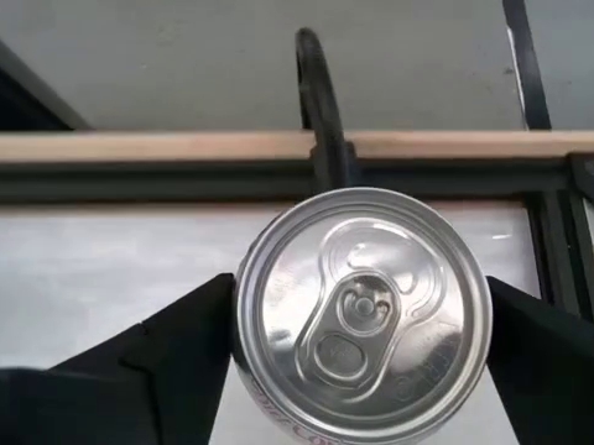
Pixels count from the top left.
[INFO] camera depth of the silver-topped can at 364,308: 9 cm.
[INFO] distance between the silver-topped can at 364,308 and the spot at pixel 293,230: 2 cm.
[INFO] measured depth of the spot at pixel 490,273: 20 cm.
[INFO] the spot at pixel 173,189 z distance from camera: 22 cm.
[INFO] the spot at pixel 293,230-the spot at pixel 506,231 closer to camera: The spot at pixel 293,230.
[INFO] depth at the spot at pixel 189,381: 7 cm.
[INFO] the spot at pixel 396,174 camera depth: 21 cm.
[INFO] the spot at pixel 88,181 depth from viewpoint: 22 cm.
